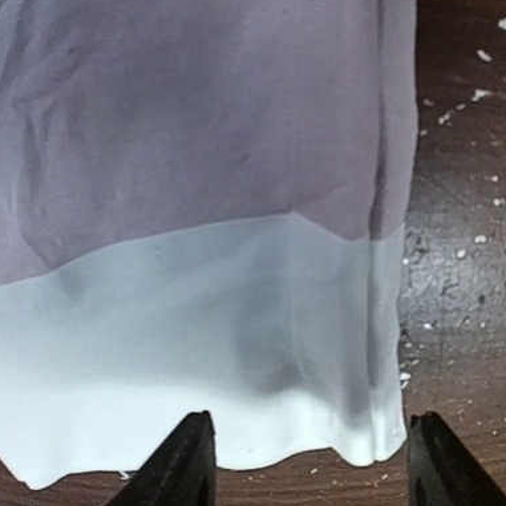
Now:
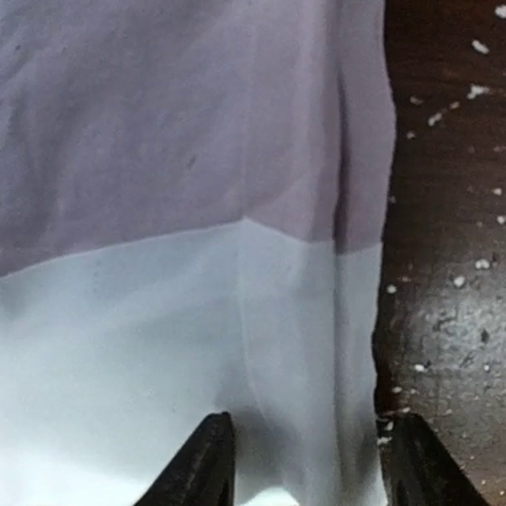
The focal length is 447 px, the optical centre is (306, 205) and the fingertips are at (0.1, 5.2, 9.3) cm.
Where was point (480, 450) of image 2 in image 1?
[476, 395]
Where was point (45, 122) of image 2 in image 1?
[103, 122]
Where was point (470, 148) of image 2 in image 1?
[473, 142]
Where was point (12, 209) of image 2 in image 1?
[71, 203]
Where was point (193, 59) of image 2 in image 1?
[242, 64]
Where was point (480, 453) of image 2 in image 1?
[476, 398]
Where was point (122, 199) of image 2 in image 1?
[179, 191]
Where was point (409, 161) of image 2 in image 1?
[422, 155]
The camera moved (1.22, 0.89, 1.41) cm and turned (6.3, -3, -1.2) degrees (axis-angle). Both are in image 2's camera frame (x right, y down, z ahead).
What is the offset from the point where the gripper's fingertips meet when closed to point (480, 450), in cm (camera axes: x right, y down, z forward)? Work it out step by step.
Same point in image 1: (476, 395)
Lens distortion: too large to triangulate
Estimated depth ≈ 10.3 cm
Right of the camera ≈ 4.7 cm
Down from the camera ≈ 6.7 cm
From the fingertips = (right, down, depth) - fingertips = (4.7, 6.7, 10.3) - (0.1, 5.2, 9.3) = (4.6, 1.5, 1.0) cm
Is that point where the fingertips would close? maybe
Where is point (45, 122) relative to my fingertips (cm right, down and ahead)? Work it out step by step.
Same point in image 1: (103, 122)
Lens distortion: too large to triangulate
Estimated depth ≈ 8.6 cm
Right of the camera ≈ -5.7 cm
Down from the camera ≈ -1.8 cm
From the fingertips = (right, down, depth) - fingertips = (-5.7, -1.8, 8.6) - (0.1, 5.2, 9.3) = (-5.8, -7.0, -0.7) cm
Is that point where the fingertips would close? no
